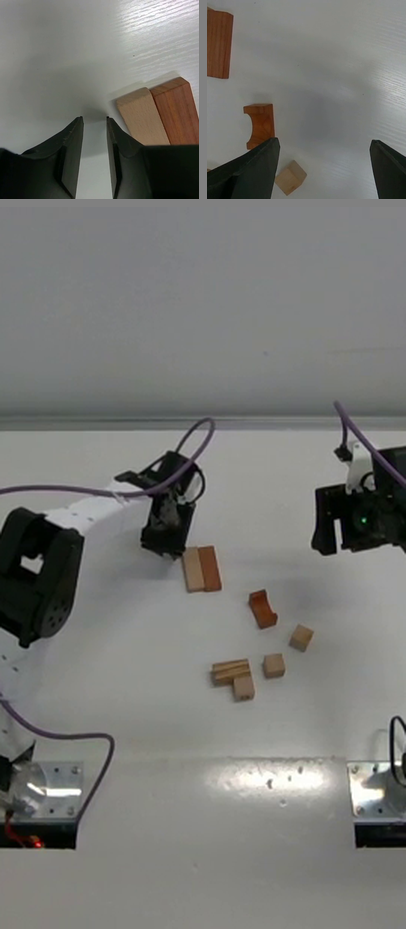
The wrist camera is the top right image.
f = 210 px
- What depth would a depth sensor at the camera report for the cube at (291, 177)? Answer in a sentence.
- It's 286mm away.
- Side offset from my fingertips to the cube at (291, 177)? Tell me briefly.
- Close to 45mm left.
